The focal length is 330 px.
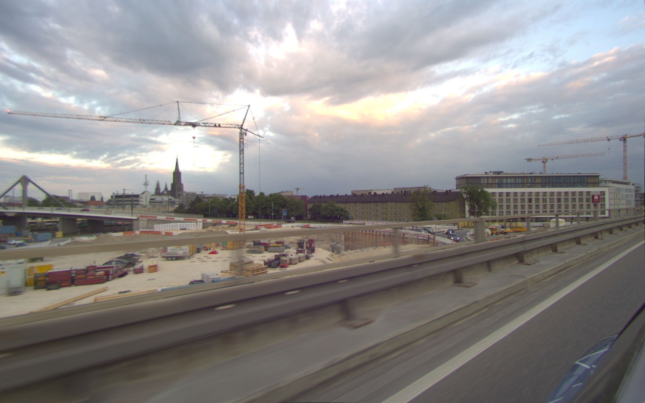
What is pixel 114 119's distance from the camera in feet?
262

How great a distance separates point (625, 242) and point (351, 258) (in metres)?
53.1

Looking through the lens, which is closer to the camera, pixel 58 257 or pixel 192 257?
pixel 192 257

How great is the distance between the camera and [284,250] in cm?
6200

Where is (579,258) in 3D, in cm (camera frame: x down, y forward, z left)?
(136, 782, -614)

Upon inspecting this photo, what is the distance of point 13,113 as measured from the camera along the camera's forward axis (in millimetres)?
77572

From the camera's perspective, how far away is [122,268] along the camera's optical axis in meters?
50.2

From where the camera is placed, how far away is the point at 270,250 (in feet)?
203

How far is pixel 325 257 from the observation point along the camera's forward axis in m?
56.4

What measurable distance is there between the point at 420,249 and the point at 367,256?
53.1 feet

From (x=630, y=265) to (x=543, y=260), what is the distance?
229cm

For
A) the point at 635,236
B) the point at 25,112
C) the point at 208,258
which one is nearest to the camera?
the point at 635,236

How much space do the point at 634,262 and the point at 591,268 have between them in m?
1.76

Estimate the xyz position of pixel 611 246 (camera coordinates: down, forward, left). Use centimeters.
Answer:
(142, 1005, -885)

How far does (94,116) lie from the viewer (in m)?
79.5

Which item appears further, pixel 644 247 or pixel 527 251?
pixel 644 247

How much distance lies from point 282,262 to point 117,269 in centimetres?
2334

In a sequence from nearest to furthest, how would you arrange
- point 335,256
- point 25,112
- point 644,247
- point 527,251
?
point 527,251
point 644,247
point 335,256
point 25,112

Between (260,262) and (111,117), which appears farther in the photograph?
(111,117)

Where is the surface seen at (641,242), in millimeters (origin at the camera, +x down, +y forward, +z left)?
(1510, 11727, -11366)

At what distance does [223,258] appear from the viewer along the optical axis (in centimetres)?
5597

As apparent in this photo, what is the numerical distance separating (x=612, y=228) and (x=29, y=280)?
57727mm

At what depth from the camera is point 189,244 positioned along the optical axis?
57755 mm
